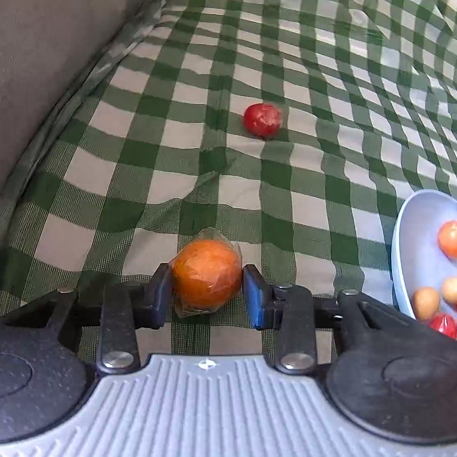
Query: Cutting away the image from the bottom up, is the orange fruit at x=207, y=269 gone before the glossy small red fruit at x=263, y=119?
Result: yes
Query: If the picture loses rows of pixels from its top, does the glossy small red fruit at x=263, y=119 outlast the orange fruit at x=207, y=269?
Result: no
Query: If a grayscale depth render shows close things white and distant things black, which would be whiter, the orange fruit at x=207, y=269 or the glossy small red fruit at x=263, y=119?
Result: the orange fruit
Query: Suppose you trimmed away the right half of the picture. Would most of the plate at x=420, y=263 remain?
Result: no
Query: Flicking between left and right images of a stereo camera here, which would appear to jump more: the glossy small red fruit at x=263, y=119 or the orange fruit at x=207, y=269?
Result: the orange fruit
